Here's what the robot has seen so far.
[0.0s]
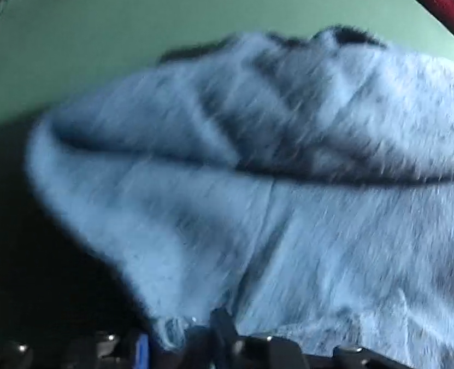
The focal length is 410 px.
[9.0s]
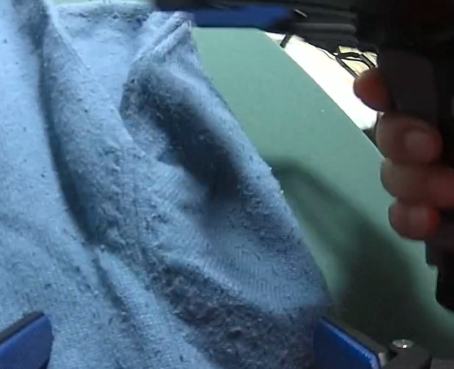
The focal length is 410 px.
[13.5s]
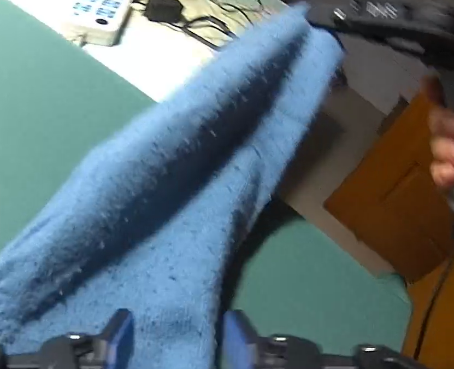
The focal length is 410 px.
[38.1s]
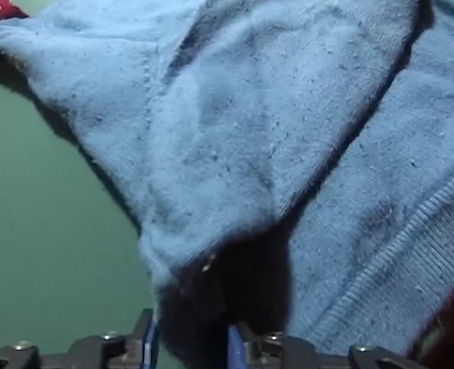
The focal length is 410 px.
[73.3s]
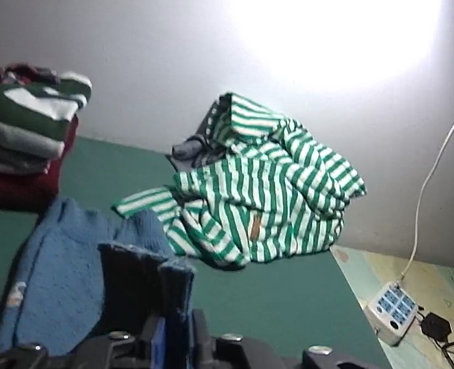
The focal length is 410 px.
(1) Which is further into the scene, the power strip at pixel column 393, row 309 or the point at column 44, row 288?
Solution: The power strip at pixel column 393, row 309, it's more distant.
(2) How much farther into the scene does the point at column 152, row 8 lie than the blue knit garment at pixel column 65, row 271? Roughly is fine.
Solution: My estimate is 8 in.
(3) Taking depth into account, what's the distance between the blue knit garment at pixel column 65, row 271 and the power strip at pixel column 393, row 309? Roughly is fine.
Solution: Around 25 in, point to point.
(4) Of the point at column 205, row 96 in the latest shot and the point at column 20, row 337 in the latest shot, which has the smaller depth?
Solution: It's the point at column 20, row 337 in the latest shot.
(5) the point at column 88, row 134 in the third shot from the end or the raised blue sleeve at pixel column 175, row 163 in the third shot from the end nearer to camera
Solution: I'd say the raised blue sleeve at pixel column 175, row 163 in the third shot from the end.
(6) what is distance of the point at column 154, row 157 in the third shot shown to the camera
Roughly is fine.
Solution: Roughly 9 in.
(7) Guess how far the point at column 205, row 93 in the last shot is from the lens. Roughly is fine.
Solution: Somewhere near 26 in.
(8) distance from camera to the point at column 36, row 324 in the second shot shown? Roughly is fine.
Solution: It's 5 in away.
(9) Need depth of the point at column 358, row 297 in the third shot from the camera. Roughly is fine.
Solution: Looks like 11 in.
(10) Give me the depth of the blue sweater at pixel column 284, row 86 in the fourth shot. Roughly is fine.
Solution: I'd say 9 in.
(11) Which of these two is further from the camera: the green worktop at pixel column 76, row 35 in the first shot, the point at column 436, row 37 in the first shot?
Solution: I think the point at column 436, row 37 in the first shot.
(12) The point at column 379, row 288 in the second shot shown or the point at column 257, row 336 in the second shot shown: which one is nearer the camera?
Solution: the point at column 257, row 336 in the second shot shown
